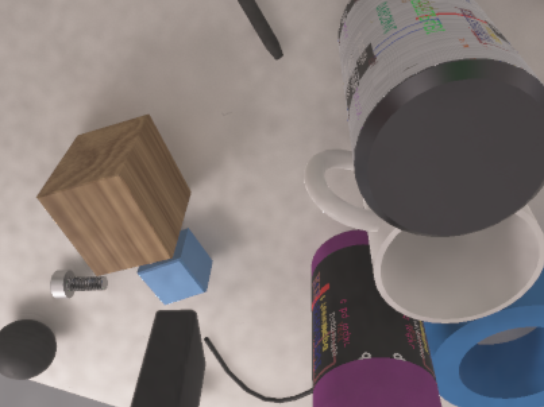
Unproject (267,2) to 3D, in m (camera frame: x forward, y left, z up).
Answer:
(0.263, 0.002, 0.096)

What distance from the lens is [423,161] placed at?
0.169 meters

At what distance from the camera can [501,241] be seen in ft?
0.909

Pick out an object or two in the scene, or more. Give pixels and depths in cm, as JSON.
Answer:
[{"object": "bottle", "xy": [371, 392], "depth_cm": 24.6}, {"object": "plug", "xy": [255, 16], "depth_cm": 26.0}, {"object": "can", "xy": [440, 107], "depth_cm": 15.8}, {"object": "block", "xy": [119, 196], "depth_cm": 25.9}, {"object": "cube", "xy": [180, 271], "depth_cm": 32.8}, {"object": "mug", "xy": [438, 263], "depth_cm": 29.6}]

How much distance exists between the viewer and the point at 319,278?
0.330 metres

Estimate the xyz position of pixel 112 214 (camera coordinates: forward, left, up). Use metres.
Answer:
(0.266, 0.077, -0.006)

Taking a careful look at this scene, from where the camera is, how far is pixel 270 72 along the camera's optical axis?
28.3cm

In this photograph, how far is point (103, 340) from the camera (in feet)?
1.372

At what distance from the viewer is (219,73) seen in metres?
0.285

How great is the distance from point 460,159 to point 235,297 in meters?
0.246

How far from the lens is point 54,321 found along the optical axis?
16.04 inches

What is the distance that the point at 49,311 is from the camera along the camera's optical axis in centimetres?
40.1
